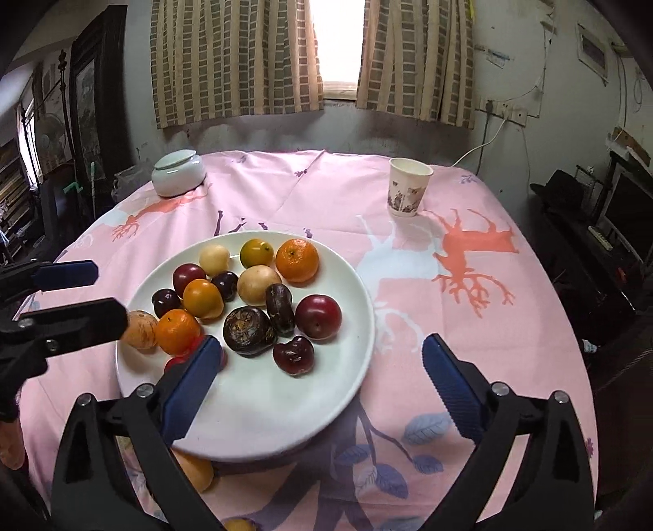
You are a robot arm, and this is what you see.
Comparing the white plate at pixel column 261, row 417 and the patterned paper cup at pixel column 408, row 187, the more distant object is the patterned paper cup.
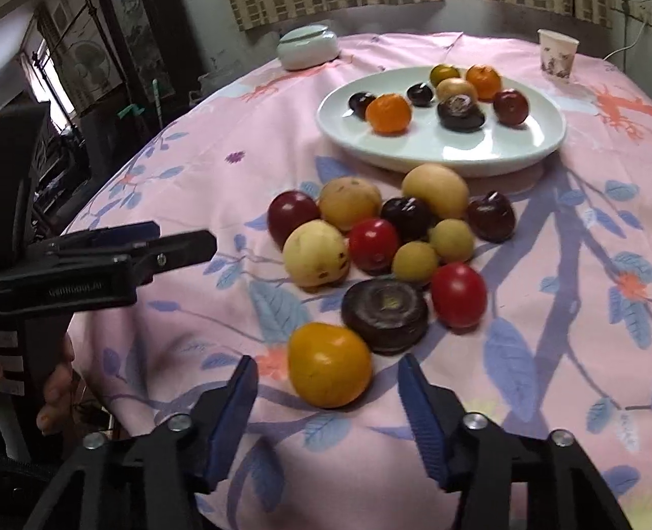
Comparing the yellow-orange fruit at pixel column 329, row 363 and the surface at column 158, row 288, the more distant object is the surface at column 158, row 288.
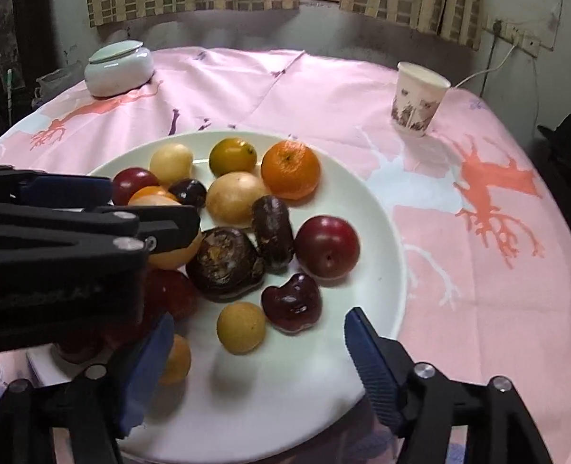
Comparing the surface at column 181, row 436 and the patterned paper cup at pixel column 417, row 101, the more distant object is the patterned paper cup at pixel column 417, row 101.
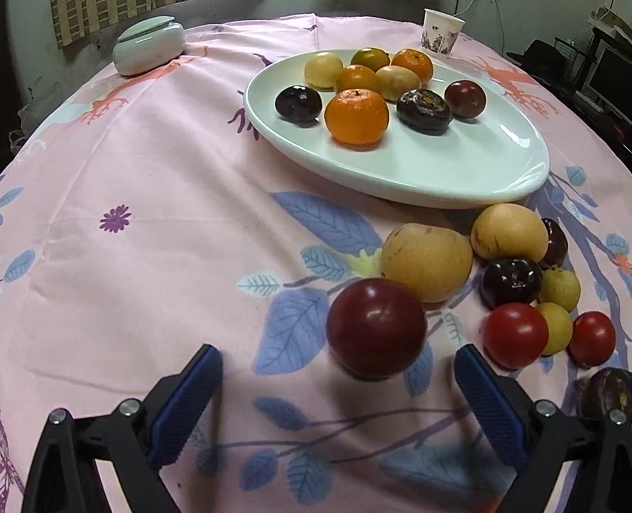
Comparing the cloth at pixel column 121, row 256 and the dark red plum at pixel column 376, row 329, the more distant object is the cloth.
